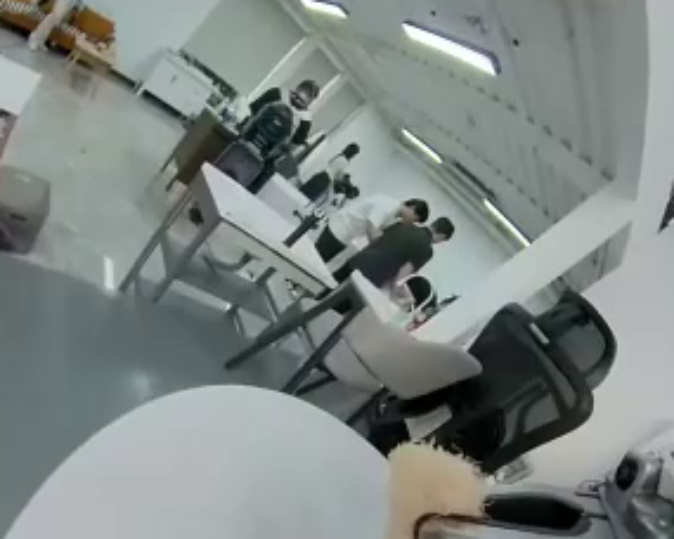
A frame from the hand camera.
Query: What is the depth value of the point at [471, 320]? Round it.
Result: That's 2.61 metres.
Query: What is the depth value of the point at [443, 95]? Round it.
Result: That's 4.69 metres.
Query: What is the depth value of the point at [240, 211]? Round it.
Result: That's 1.42 metres.
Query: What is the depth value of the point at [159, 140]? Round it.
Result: That's 4.16 metres.
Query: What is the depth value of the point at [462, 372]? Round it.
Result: That's 1.08 metres.
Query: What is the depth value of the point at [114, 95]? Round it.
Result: That's 4.27 metres.
